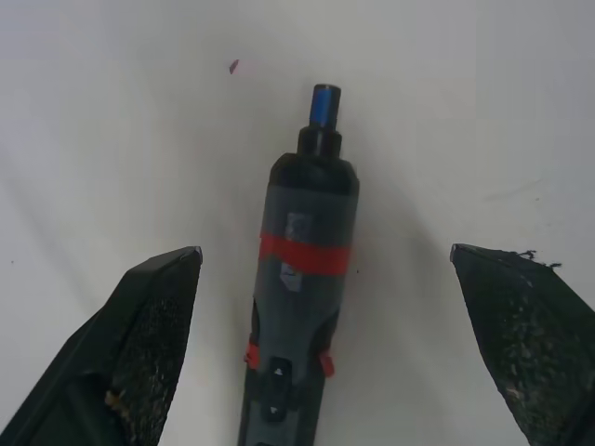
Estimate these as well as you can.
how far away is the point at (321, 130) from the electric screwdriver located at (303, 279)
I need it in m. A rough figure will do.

0.05 meters

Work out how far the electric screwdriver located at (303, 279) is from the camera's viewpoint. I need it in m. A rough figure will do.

0.12 meters

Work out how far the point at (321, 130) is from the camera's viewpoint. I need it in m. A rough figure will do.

0.12 meters

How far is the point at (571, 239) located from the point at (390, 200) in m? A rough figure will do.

0.06 meters

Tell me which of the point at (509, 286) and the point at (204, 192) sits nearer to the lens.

the point at (509, 286)

